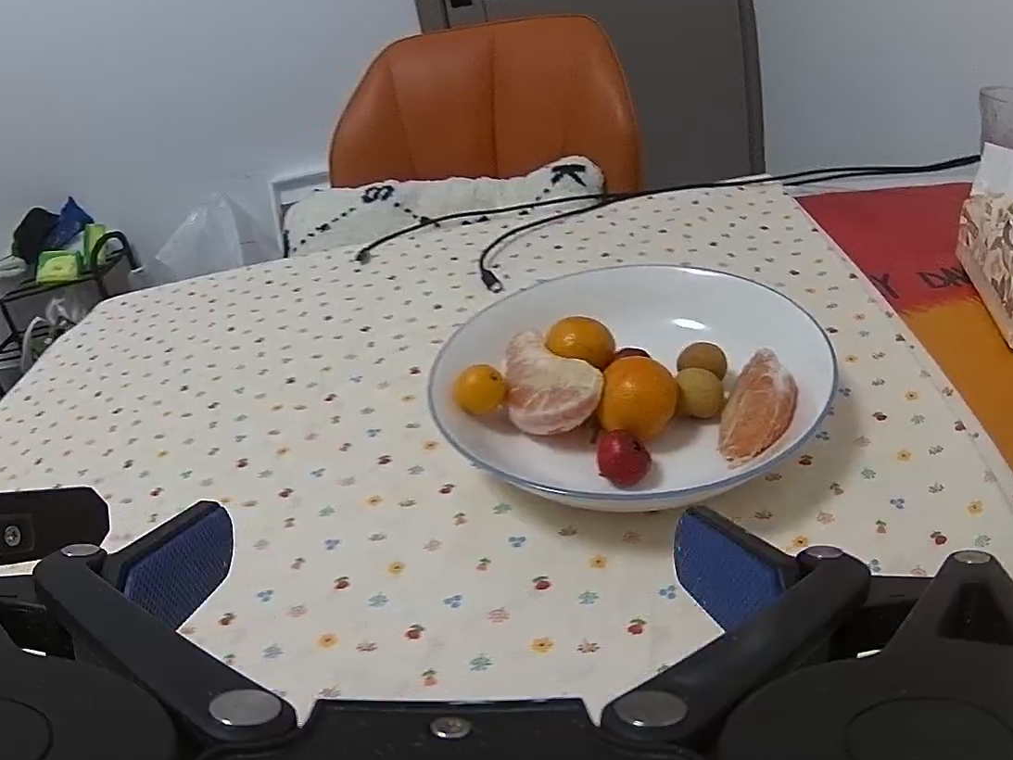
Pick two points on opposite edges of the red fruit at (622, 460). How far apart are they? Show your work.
Actual size ≈ 2.7 cm
Edges: (596, 441), (645, 477)
Apparent size = sqrt((645 - 596)^2 + (477 - 441)^2) = 61 px
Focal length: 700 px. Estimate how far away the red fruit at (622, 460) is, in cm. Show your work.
Distance from the camera = focal length * actual size / apparent size = 700 * 2.7 / 61 = 31.0 cm
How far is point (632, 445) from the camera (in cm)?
30.0
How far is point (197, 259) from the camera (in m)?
1.711
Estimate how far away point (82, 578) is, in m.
0.076
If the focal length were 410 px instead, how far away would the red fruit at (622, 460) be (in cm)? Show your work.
Distance from the camera = focal length * actual size / apparent size = 410 * 2.7 / 61 = 18.1 cm
